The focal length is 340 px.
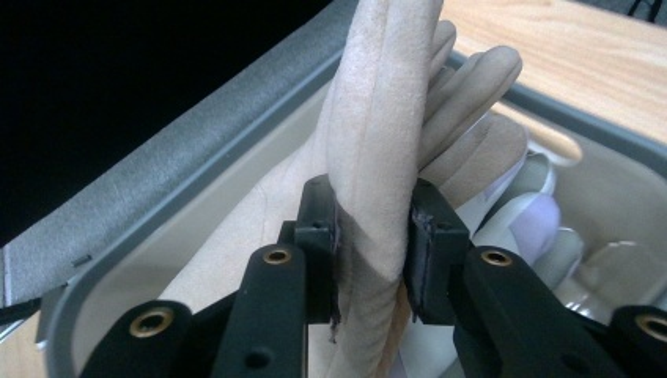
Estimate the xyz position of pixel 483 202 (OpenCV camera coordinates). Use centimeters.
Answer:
(6.5, 0.5, 14.6)

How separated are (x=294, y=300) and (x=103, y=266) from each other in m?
0.178

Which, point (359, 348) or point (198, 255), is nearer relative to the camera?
point (359, 348)

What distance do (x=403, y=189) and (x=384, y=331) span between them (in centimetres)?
4.1

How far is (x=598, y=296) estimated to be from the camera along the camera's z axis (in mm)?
175

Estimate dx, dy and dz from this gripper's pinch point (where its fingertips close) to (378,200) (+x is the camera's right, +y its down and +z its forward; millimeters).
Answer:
(3, -5, -25)

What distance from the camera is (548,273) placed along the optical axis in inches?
6.23

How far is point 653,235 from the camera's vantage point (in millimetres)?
145

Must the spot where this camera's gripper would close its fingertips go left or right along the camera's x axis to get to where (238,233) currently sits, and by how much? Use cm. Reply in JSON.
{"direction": "left", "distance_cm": 5.6}

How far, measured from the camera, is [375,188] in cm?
8.7

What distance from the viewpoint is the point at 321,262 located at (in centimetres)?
7.6

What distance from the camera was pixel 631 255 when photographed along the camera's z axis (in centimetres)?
15.8

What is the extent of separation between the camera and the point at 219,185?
205 mm

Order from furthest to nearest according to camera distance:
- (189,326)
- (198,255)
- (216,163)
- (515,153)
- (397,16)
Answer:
(216,163)
(198,255)
(515,153)
(397,16)
(189,326)

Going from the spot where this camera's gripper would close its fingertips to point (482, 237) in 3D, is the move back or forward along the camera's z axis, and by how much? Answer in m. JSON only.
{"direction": "forward", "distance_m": 0.031}

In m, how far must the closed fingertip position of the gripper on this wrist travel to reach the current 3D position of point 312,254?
0.039

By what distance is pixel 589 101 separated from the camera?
239 millimetres

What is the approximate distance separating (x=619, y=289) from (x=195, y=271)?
0.203m

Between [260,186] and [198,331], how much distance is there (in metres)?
0.124

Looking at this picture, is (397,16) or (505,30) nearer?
(397,16)

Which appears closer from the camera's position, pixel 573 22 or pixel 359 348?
pixel 359 348

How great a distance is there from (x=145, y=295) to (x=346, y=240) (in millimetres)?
179

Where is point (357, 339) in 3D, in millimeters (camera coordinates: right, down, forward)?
(7, 42, 95)

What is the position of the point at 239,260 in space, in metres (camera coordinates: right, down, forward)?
(-0.044, 0.034, 0.164)

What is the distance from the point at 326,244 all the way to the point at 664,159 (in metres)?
0.138

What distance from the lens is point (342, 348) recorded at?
97 millimetres

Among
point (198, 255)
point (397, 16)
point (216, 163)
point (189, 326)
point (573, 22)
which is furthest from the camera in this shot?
point (573, 22)
